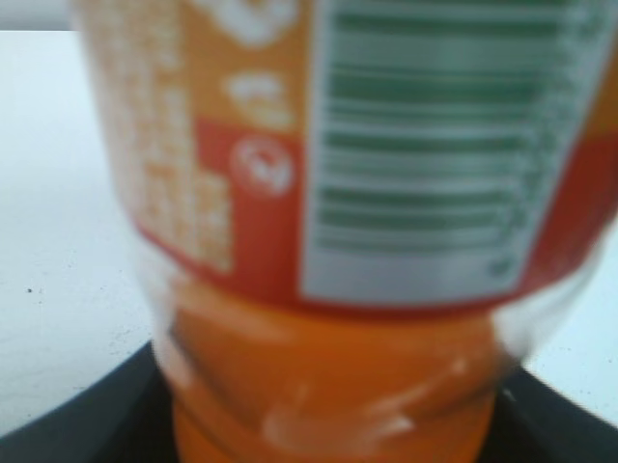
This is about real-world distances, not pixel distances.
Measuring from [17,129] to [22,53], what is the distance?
5.04 inches

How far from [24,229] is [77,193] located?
0.028 meters

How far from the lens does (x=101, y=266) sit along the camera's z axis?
0.582 feet

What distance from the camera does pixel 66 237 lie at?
7.45 inches

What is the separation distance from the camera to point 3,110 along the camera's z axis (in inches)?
10.57

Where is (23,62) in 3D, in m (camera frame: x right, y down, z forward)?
(-0.198, -0.107, 0.332)

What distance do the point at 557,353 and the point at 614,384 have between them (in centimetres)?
1.7

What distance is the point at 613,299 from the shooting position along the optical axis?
0.173 meters

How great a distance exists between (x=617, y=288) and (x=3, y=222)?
240 mm

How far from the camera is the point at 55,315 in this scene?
0.516 feet

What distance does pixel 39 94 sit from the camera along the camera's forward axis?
0.291 m

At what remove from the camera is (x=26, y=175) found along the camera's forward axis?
8.75 inches

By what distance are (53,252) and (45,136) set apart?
9.5cm

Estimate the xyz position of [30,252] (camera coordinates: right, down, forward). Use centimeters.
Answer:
(-10.6, 1.4, 18.2)

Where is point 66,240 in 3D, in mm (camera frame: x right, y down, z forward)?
(-95, 10, 188)

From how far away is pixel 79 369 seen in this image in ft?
0.462

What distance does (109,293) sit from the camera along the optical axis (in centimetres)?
16.7

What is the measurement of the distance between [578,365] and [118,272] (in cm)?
15.8
